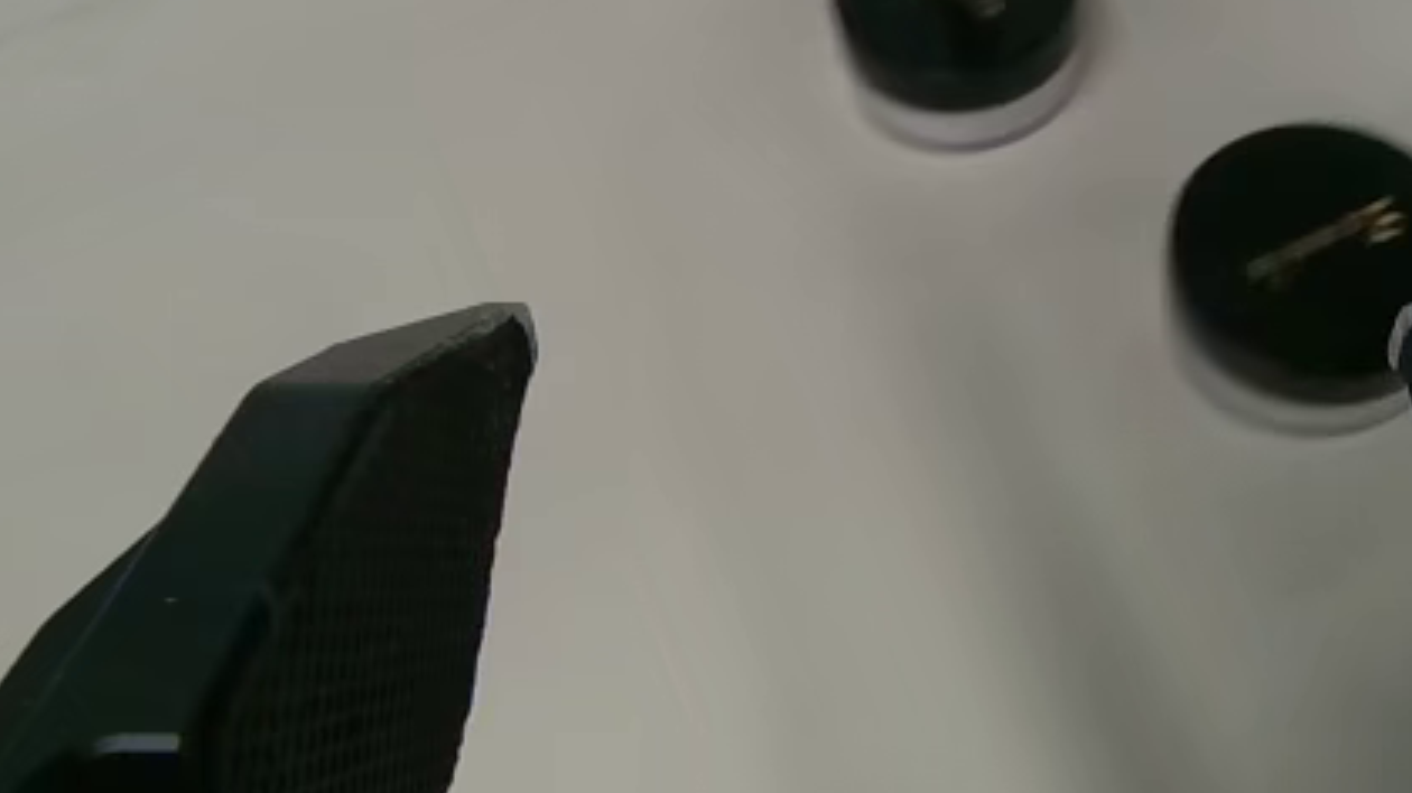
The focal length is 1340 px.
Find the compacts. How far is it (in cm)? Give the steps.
Pixel: (953, 8)
Edge pixels: (835, 21), (1080, 21)
Size in pixels = 1080 - 835 = 245 px
Real size ≈ 5.0 cm
Distance = focal length · real size / size in pixels = 1340 · 5.0 / 245 = 27.3 cm
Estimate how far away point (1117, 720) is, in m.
0.212
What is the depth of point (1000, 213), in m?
0.271
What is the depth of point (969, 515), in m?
0.237
